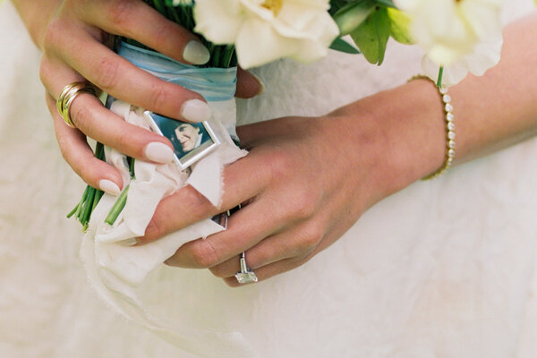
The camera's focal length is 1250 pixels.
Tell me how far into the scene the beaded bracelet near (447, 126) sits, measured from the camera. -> 711mm.
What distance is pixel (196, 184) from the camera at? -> That's 606mm.
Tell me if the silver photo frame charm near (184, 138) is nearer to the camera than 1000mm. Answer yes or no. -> Yes.
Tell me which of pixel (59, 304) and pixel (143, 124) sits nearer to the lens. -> Going with pixel (143, 124).
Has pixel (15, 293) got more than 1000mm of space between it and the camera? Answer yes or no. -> No.
